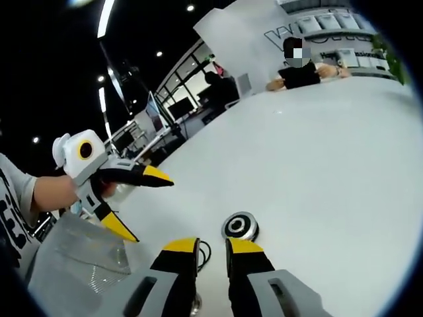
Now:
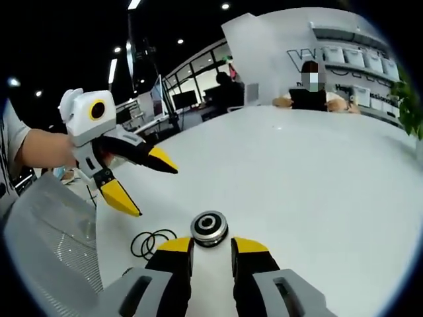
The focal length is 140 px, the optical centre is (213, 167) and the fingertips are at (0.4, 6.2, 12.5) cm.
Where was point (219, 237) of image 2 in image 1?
[251, 237]
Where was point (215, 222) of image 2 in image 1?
[245, 223]
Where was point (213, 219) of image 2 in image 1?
[242, 220]
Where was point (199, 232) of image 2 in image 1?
[230, 236]
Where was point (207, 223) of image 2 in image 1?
[237, 226]
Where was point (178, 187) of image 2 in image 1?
[189, 197]
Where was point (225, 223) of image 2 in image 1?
[254, 222]
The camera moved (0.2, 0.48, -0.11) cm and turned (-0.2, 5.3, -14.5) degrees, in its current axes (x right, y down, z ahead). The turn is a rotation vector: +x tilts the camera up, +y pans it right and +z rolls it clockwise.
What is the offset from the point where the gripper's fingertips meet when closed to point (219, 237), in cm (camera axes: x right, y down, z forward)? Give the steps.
In image 1: (251, 237)
Lens distortion: too large to triangulate
Depth ≈ 13.7 cm
Right of the camera ≈ 0.7 cm
Down from the camera ≈ 7.5 cm
Offset = (right, down, depth) - fingertips = (0.7, 7.5, 13.7) - (0.4, 6.2, 12.5) = (0.3, 1.3, 1.2) cm
Would closing now pinch that exact spot? maybe
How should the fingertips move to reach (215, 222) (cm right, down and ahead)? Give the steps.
In image 1: (245, 223)
Lens distortion: small
Without the rotation = (245, 223) rotated by (0.2, -5.3, 14.5) degrees = (217, 226)
Parallax in y = 226 - 222 = 4 px, too small to triangulate
Depth ≈ 14.3 cm
Right of the camera ≈ 0.3 cm
Down from the camera ≈ 5.8 cm
Offset = (right, down, depth) - fingertips = (0.3, 5.8, 14.3) - (0.4, 6.2, 12.5) = (-0.1, -0.4, 1.8) cm
Would closing now pinch that exact spot? no
